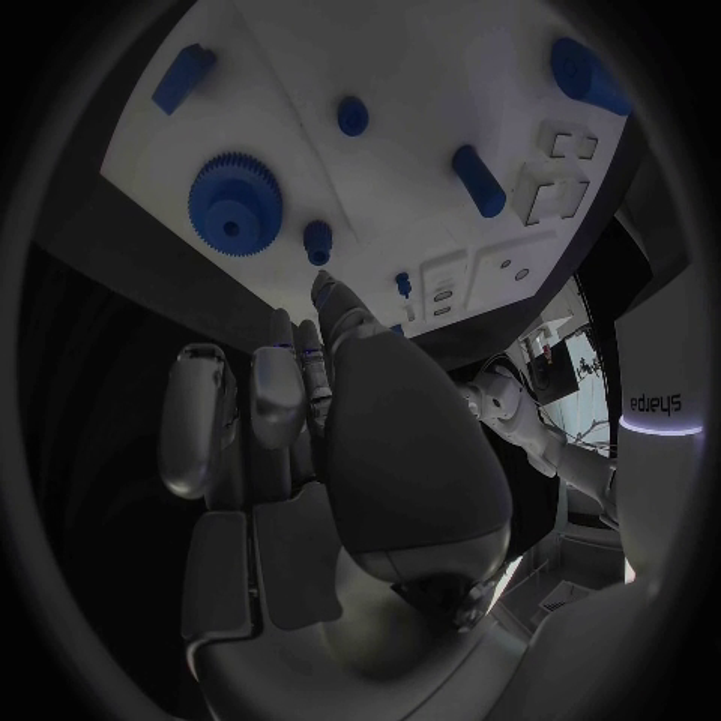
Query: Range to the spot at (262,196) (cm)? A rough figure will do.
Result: 10 cm.
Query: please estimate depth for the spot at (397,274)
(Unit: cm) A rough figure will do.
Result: 21 cm.
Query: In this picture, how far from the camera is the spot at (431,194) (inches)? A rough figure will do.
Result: 4 in.
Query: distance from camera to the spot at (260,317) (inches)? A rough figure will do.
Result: 9 in.
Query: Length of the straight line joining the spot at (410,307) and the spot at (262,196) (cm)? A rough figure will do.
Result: 21 cm.
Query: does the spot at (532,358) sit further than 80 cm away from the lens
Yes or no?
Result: Yes.
